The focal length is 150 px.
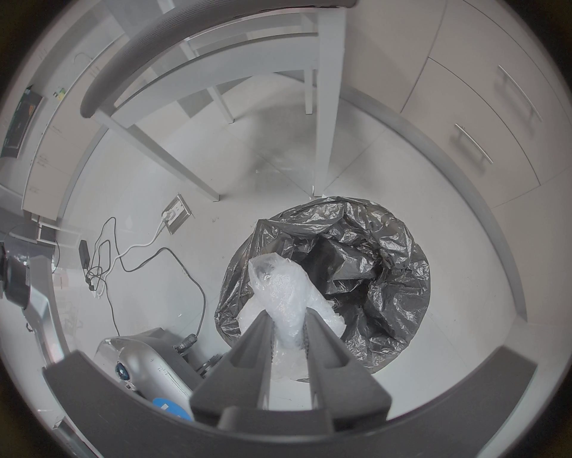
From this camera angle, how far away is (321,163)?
29.2 cm

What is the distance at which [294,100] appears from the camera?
55.9 centimetres

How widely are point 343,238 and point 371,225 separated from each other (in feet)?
0.12

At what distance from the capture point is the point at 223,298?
0.16 metres

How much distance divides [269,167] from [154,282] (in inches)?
23.81

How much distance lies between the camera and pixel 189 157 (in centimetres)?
55.2

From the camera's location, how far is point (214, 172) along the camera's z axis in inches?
20.33

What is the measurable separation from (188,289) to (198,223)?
0.22 meters

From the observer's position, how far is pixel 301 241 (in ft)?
0.64

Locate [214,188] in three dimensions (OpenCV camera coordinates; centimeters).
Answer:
(-24.9, -14.0, 50.2)

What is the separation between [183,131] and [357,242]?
888mm

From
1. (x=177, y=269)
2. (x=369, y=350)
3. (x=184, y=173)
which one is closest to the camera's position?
(x=369, y=350)

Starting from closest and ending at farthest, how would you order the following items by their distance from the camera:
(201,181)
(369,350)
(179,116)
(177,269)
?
(369,350) < (201,181) < (177,269) < (179,116)

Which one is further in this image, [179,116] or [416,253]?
[179,116]

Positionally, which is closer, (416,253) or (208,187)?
(416,253)

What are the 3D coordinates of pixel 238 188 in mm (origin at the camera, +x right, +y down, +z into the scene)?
(-159, -131, 489)

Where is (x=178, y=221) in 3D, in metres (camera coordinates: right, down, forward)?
(-0.391, -0.026, 0.492)

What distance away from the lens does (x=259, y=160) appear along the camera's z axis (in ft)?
1.65

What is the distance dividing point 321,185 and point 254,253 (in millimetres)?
275

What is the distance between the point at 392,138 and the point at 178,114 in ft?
3.57

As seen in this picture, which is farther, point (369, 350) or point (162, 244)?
point (162, 244)

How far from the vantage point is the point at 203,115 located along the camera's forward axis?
61.0cm

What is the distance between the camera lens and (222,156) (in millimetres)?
529
